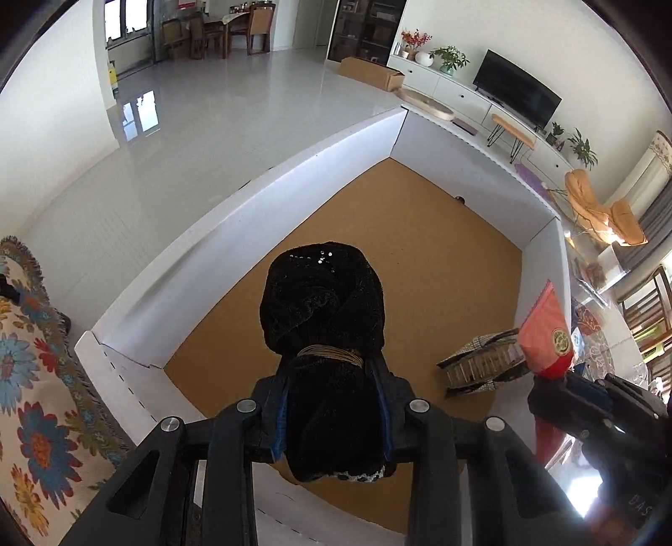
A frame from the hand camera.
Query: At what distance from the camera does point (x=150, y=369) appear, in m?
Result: Approximately 0.167 m
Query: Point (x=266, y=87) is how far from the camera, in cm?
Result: Approximately 169.2 cm
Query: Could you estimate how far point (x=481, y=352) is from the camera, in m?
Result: Approximately 0.206 m
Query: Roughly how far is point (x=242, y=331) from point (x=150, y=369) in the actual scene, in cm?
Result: Approximately 9.2 cm
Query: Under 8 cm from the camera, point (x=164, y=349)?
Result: Nope
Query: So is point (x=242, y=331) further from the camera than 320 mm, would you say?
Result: Nope
